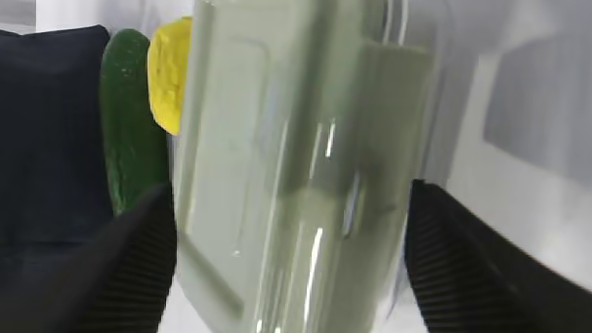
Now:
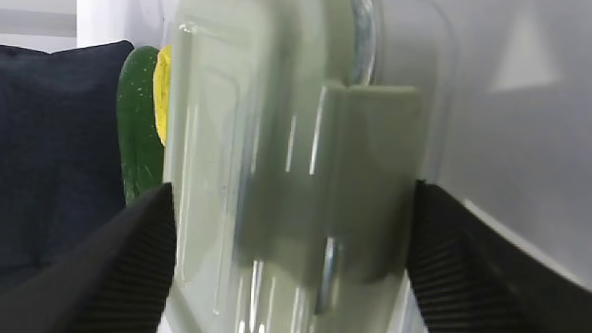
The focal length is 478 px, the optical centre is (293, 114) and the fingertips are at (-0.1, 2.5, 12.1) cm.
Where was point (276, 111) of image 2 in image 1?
[311, 68]
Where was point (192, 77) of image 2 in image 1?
[216, 45]
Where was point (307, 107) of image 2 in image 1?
[342, 62]
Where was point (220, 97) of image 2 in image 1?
[246, 61]
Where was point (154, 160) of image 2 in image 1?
[138, 139]
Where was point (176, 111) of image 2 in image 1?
[194, 79]
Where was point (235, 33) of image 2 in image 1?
[271, 2]
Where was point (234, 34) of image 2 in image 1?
[269, 3]
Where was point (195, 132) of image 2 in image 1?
[218, 94]
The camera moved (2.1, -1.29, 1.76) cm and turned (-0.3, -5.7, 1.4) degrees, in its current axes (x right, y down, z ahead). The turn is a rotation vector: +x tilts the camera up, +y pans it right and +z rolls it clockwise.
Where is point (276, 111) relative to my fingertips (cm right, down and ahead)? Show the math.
In image 1: (311, 68)
Lens distortion: small
With the camera's turn undone = (311, 68) rotated by (0.3, 5.7, -1.4) degrees = (358, 64)
Disparity in x = 358 - 276 = 82 px
Pixels from centre = 358 - 293 = 65 px
Depth = (focal length × move right - pixels from centre × move ahead) / disparity = (478 × 2.1 - 65 × 1.76) / 82 = (1003.8 - 114.4) / 82 = 889.4 / 82 = 10.8 cm
Right of the camera = (x - centre x) × depth / focal length = (276 - 293) × 10.8 / 478 = -0.4 cm
Down from the camera = (y - centre y) × depth / focal length = (111 - 114) × 10.8 / 478 = -0.1 cm
From the fingertips = (right, down, depth) - fingertips = (-0.4, -0.1, 10.8) - (-0.1, 2.5, 12.1) = (-0.3, -2.6, -1.3) cm
Between the fingers? no
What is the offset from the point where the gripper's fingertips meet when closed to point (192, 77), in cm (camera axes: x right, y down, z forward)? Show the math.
In image 1: (216, 45)
Lens distortion: small
With the camera's turn undone = (216, 45) rotated by (0.3, 5.7, -1.4) degrees = (262, 45)
Disparity in x = 262 - 192 = 70 px
Pixels from centre = 262 - 293 = -31 px
Depth = (focal length × move right - pixels from centre × move ahead) / disparity = (478 × 2.1 - (-31) × 1.76) / 70 = (1003.8 - (-54.56)) / 70 = 1058.36 / 70 = 15.1 cm
Right of the camera = (x - centre x) × depth / focal length = (192 - 293) × 15.1 / 478 = -3.2 cm
Down from the camera = (y - centre y) × depth / focal length = (77 - 114) × 15.1 / 478 = -1.2 cm
From the fingertips = (right, down, depth) - fingertips = (-3.2, -1.2, 15.1) - (-0.1, 2.5, 12.1) = (-3.1, -3.7, 3.0) cm
Between the fingers? no
